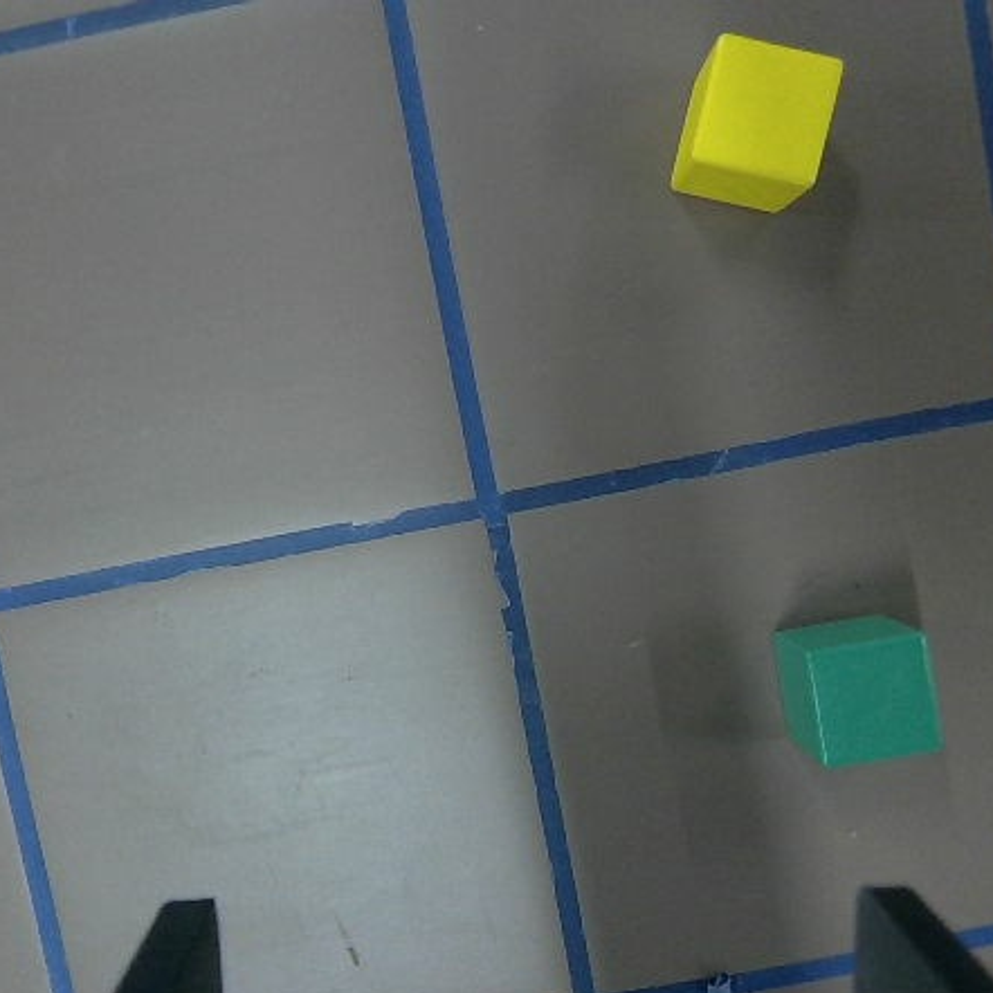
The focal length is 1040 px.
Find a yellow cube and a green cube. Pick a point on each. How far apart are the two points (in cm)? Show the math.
Yellow cube: at (755, 126), depth: about 39.9 cm
Green cube: at (857, 690), depth: about 42.2 cm
Difference across the image: about 22.5 cm
Depth difference = 42.2 - 39.9 = 2.3 cm
Distance = sqrt(difference across the image^2 + depth difference^2) = sqrt(22.5^2 + 2.3^2) = 22.6 cm
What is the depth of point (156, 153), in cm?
45.4
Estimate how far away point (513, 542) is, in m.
0.467
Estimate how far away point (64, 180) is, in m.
0.456
